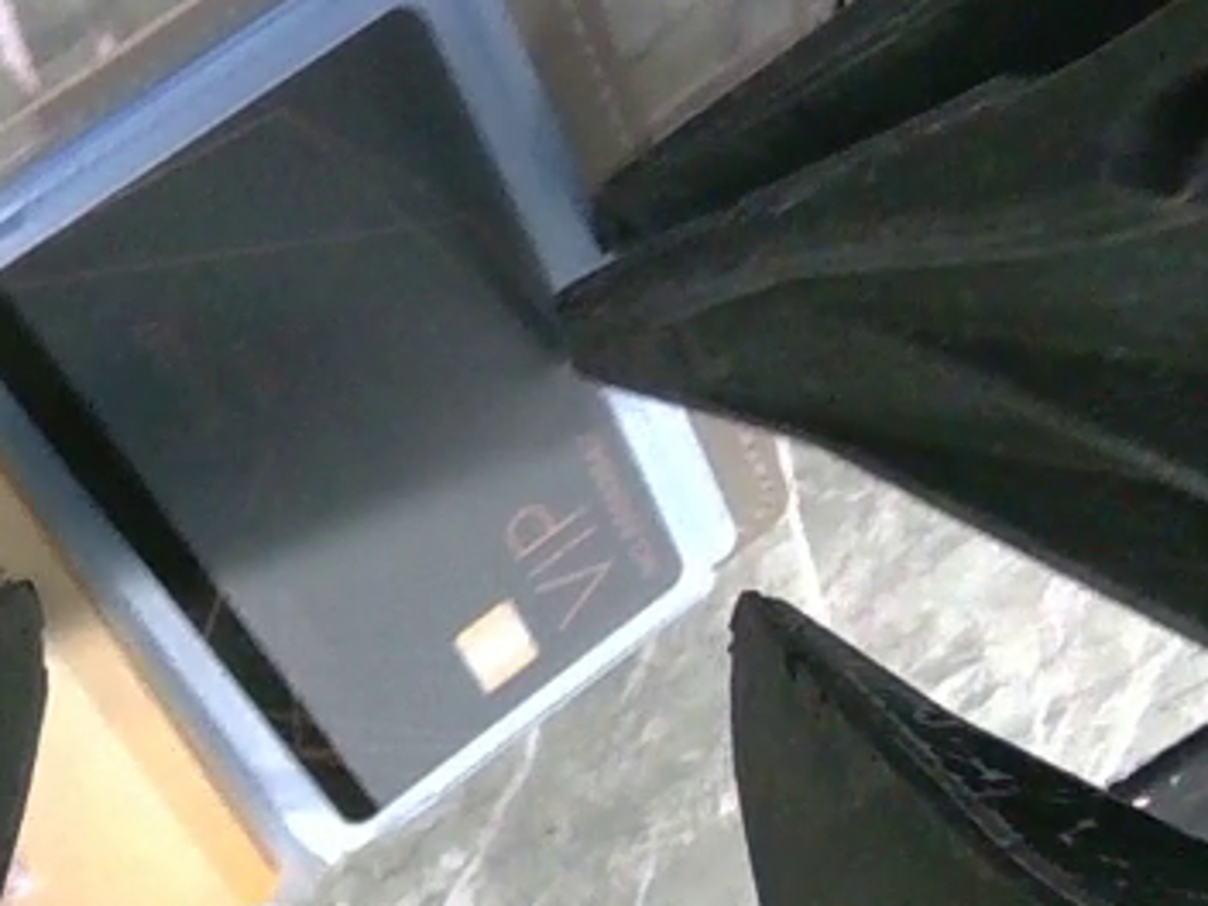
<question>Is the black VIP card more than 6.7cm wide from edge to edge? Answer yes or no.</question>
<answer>no</answer>
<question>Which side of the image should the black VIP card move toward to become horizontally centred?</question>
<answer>right</answer>
